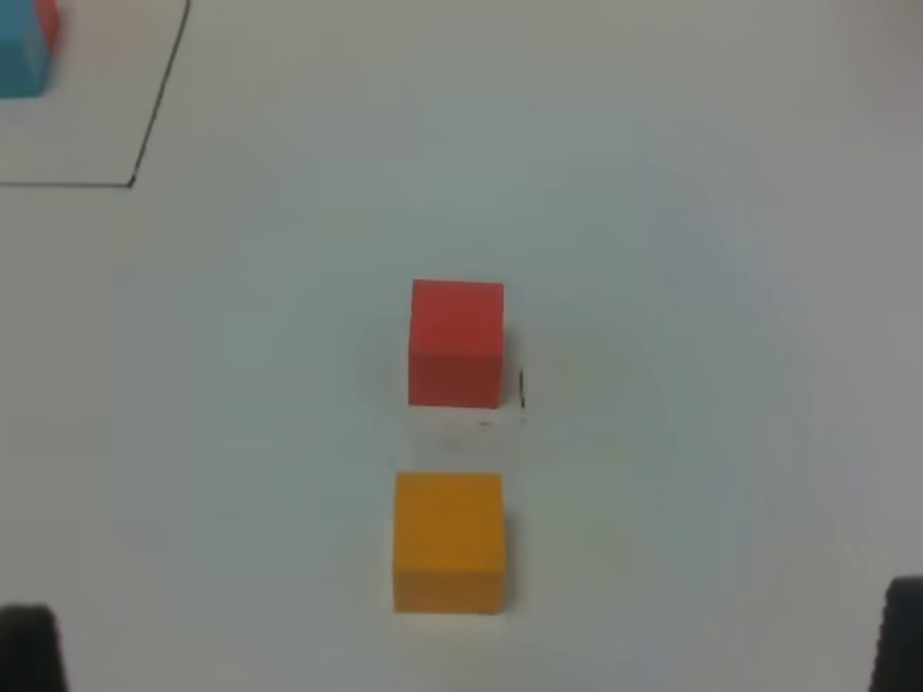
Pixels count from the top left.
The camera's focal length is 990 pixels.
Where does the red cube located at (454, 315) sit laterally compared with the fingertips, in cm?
right by 1.8 cm
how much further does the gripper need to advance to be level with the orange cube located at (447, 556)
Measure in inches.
about 8.0 in
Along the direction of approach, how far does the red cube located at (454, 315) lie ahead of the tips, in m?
about 0.300 m
